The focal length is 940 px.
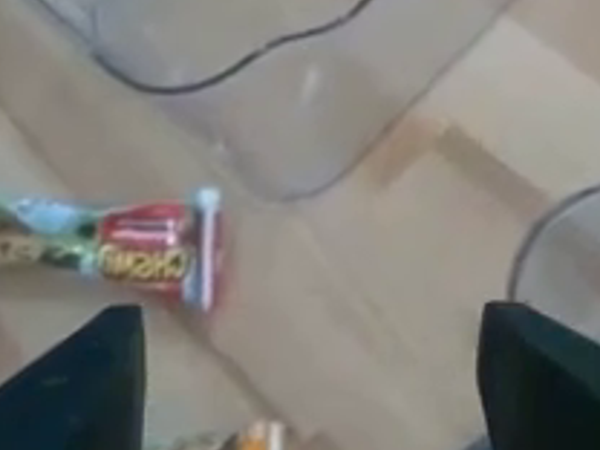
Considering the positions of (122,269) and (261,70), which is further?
(261,70)

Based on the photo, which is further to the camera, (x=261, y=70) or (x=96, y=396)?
(x=261, y=70)

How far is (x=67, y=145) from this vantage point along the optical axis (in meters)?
0.390

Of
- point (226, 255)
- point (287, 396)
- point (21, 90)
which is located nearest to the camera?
point (287, 396)

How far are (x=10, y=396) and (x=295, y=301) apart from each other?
259 millimetres

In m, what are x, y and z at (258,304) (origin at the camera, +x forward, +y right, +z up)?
(0.341, -0.016, -0.028)

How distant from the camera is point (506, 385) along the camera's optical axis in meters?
0.099

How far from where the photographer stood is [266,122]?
0.368 metres

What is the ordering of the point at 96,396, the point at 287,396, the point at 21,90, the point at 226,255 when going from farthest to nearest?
the point at 21,90 → the point at 226,255 → the point at 287,396 → the point at 96,396

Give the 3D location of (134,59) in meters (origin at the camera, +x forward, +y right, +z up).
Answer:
(0.397, -0.071, 0.071)

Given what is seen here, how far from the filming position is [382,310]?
1.077 ft

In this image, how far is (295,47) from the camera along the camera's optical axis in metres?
0.377

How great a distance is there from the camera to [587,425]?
8.1 cm

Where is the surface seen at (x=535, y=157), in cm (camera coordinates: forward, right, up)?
(33.4, 8.2, 2.4)

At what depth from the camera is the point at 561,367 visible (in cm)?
8.7

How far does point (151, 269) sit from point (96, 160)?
0.216ft

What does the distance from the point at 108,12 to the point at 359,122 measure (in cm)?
13.2

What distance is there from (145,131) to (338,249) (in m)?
0.099

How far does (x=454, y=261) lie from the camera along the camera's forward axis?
0.328m

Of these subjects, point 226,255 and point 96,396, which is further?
point 226,255

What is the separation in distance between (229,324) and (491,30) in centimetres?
14.7

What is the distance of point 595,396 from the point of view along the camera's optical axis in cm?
8.1

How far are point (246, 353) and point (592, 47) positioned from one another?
16.6 centimetres
